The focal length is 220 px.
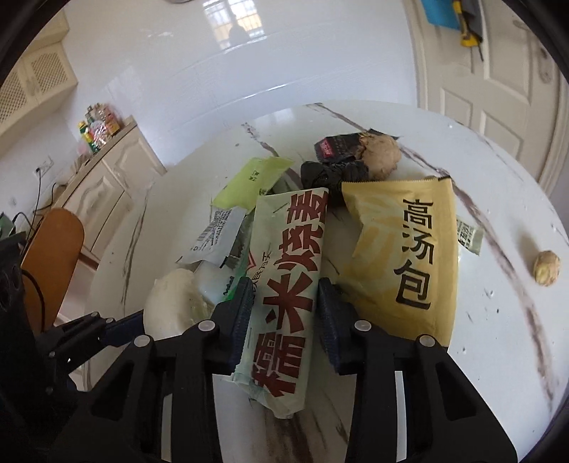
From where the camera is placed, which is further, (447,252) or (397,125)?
(397,125)

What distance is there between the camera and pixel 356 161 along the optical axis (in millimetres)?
167

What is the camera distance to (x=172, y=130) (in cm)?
113.5

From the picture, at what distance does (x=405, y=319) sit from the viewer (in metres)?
0.084

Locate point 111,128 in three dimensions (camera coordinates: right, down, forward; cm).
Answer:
(-99.4, -58.6, 88.7)

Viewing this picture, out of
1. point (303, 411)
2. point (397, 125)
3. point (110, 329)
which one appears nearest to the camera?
point (303, 411)

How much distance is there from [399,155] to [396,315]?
0.143 meters

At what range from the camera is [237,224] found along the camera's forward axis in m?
0.164

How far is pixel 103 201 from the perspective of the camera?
801mm

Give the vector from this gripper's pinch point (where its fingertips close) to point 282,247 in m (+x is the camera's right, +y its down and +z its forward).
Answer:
(-0.001, -0.026, 0.003)

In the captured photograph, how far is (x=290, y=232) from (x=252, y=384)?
9.3cm

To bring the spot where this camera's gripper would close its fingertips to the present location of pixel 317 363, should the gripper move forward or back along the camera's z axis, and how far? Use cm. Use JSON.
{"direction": "back", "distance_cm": 2.6}

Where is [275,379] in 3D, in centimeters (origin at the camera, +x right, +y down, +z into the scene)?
(-0.4, 7.6, 9.3)

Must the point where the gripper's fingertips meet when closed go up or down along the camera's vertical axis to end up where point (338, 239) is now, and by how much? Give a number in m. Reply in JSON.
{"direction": "up", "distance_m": 0.030}

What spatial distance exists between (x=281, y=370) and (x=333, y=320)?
4.2cm

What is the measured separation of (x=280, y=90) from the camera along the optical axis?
105.4 cm

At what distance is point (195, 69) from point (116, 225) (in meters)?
0.913

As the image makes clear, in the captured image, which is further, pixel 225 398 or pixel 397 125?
pixel 397 125

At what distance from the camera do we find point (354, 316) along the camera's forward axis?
85 mm

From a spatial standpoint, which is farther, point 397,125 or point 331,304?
point 397,125

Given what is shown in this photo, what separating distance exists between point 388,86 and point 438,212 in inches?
53.10

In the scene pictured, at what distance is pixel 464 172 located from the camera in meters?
0.150

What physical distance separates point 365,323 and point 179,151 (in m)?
1.471

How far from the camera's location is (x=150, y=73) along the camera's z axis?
2.724 feet

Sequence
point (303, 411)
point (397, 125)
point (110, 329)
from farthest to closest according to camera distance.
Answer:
point (397, 125) → point (110, 329) → point (303, 411)

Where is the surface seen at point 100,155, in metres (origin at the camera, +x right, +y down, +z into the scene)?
(-0.917, -0.370, 0.782)

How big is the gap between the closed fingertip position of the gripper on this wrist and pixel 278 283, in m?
0.012
